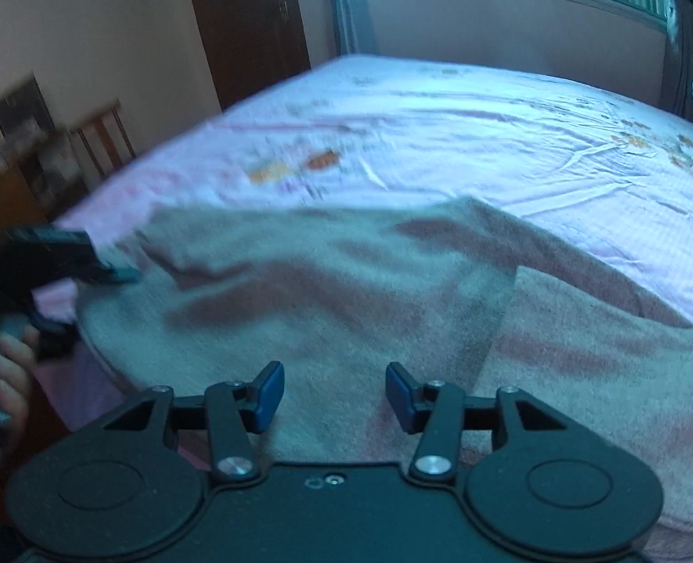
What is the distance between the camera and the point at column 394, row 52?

Roughly 1422 millimetres

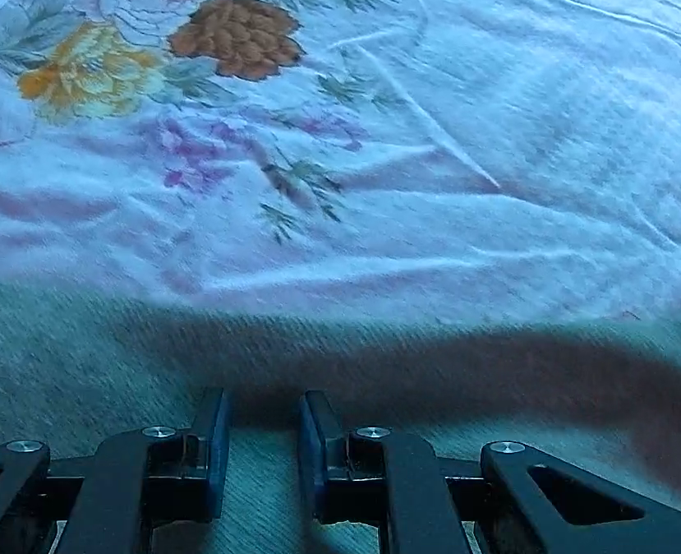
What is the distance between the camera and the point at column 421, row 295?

Roughly 197 millimetres

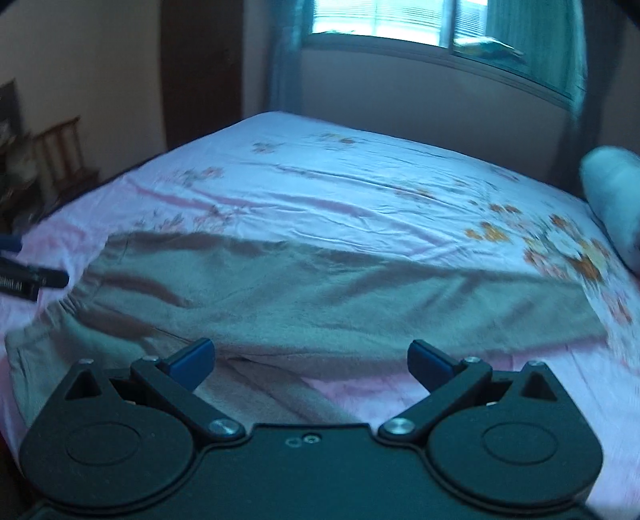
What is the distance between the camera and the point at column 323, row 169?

Roughly 722 millimetres

